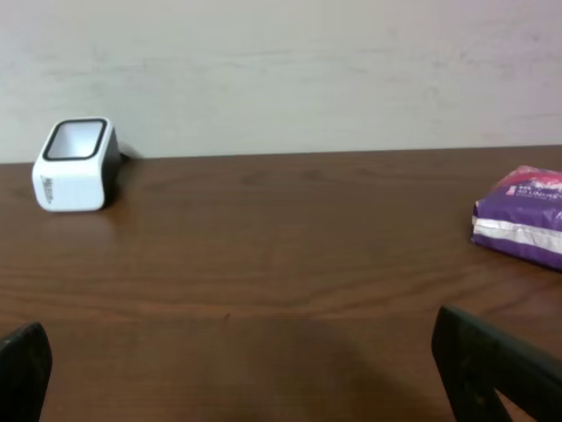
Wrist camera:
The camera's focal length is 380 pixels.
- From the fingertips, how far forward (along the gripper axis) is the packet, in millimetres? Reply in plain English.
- 232 mm from the fingertips.
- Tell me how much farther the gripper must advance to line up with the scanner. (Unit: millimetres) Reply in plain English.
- Roughly 357 mm ahead of the tips.
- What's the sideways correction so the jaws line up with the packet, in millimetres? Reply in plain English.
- Roughly 277 mm to the right for the packet.
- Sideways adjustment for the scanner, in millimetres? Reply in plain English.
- It's 186 mm to the left.
